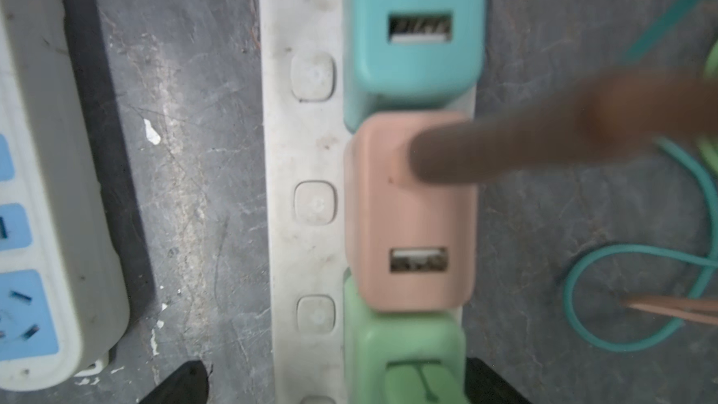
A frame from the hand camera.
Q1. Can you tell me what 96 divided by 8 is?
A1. 96 divided by 8 is 12.

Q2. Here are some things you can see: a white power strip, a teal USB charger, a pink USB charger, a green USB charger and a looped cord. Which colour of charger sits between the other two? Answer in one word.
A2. Pink

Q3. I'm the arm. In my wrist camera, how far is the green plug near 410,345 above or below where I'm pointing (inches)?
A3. Up: 1.4 inches

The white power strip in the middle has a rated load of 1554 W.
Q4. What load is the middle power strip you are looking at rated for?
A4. The middle power strip is rated for 1554 W.

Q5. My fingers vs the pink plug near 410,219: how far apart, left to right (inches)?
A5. Right: 0.7 inches

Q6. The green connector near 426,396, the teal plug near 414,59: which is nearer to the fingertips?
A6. The green connector

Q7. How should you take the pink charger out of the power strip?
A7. Grip the charger by the sides of its body and pull it straight out, without tugging on anything attached to it.

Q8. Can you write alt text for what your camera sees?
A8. Teal, pink and green USB chargers lined up in a white power strip on a scuffed grey surface, with cords to the right.

